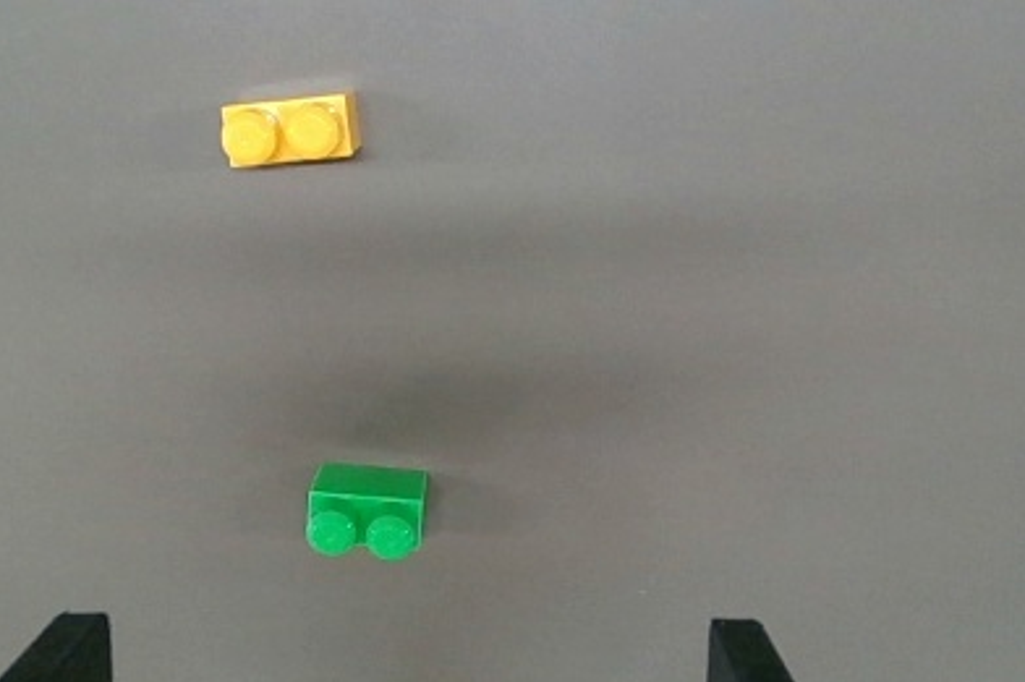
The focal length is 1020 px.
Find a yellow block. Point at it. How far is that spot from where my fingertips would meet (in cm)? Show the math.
Where the fingertips would meet: pixel (415, 642), depth ≈ 16.4 cm
Yellow block: pixel (317, 129), depth ≈ 50.9 cm
Ahead = object depth - fingertip depth = 50.9 - 16.4 = 34.5 cm
Right of the fingertips ≈ -7.0 cm
Down from the fingertips ≈ -12.8 cm
Distance = sqrt(ahead^2 + right^2 + down^2) = sqrt(34.5^2 + (-7.0)^2 + (-12.8)^2) = 37.5 cm
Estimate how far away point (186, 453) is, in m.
0.591
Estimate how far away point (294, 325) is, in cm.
57.1
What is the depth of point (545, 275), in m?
0.562
